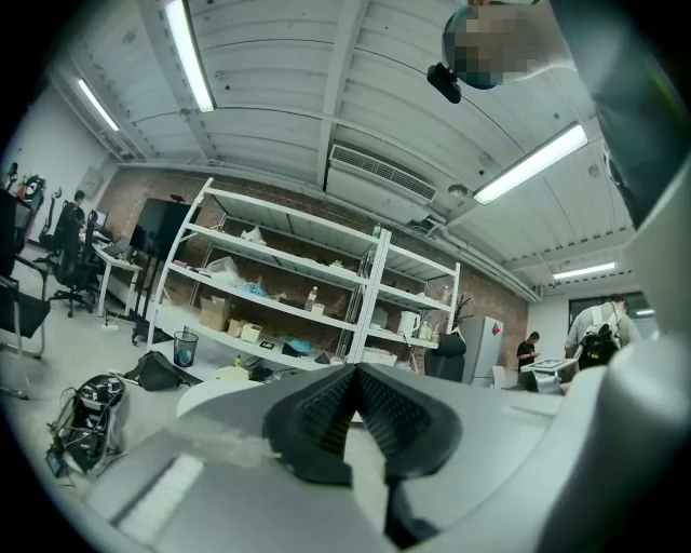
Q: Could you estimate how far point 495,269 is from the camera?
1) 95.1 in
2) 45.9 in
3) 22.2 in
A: 1)
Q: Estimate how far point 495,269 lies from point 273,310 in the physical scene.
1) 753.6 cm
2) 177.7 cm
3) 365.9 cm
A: 3)
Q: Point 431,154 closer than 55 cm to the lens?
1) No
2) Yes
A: 1)
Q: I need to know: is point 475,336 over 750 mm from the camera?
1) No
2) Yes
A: 2)
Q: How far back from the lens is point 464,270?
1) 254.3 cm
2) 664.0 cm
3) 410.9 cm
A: 1)
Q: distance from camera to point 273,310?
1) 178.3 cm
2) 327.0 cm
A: 1)
